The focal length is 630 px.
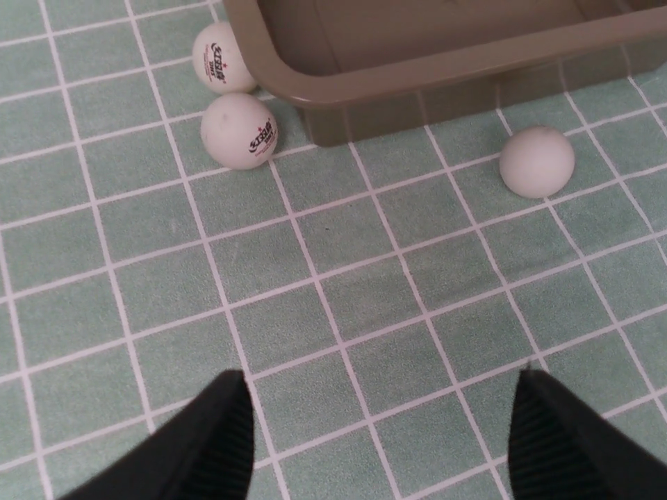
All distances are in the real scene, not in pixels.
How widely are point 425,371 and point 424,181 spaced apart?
4.35 inches

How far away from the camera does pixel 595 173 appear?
14.50 inches

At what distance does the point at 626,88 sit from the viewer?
395 mm

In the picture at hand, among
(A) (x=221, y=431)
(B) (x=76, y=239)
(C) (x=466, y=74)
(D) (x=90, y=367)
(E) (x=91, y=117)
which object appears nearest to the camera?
(A) (x=221, y=431)

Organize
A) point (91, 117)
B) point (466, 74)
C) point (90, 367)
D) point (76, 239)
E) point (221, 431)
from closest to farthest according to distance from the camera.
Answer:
1. point (221, 431)
2. point (466, 74)
3. point (90, 367)
4. point (76, 239)
5. point (91, 117)

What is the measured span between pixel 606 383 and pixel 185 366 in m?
0.212

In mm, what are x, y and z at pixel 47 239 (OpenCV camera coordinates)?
(-145, -5, 329)

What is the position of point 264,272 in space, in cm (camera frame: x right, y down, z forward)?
(-3.6, 1.2, 32.9)

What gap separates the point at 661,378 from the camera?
0.320m

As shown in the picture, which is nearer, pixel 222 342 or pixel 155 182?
pixel 222 342

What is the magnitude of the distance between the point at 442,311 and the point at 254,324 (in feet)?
0.319

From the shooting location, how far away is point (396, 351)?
31.6 centimetres

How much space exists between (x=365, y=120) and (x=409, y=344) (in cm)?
12.1

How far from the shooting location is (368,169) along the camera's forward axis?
0.359m

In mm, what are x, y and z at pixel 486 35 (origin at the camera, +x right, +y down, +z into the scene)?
(99, -139, 403)

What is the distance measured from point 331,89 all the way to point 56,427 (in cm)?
19.5

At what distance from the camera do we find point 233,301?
1.055 feet

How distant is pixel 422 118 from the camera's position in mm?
356

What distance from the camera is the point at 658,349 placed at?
0.326m

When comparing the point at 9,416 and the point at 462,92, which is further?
the point at 462,92

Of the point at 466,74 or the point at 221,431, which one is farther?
the point at 466,74

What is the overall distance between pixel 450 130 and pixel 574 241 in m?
0.098

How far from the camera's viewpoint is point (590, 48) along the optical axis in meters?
0.290
